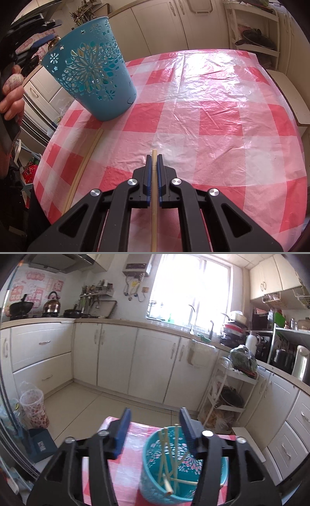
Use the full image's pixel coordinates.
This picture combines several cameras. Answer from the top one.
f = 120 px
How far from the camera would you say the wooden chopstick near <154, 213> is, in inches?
about 3.7 inches
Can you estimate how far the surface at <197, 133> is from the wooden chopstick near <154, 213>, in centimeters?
about 10.0 centimeters
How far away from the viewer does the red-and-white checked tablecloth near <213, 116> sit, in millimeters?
about 140 millimeters
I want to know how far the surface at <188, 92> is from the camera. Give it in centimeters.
about 18.0 centimeters
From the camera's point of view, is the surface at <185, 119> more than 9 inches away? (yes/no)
no
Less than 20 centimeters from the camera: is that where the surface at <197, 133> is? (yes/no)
yes
